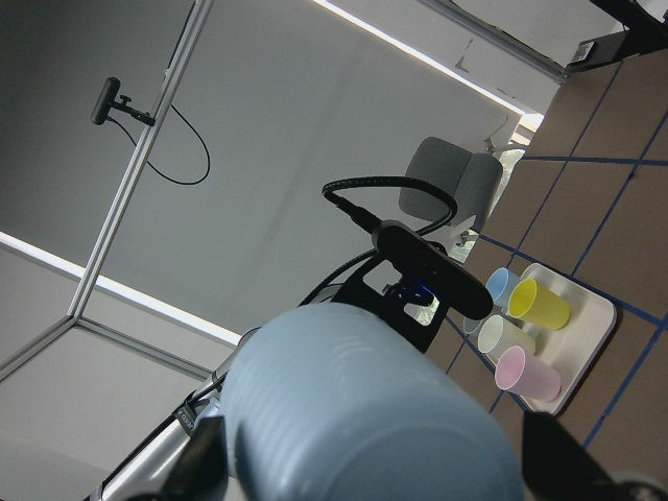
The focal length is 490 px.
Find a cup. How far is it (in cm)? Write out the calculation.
Pixel: (523, 375)
Endpoints: (523, 394), (534, 357)
Apparent size = sqrt((534 - 523)**2 + (394 - 357)**2) = 39 px
Real size ~ 6.2 cm
Distance = focal length * real size / apparent size = 490 * 6.2 / 39 = 77.9 cm
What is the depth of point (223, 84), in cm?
225.5
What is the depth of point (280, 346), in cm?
15.7
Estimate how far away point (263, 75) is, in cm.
225.5
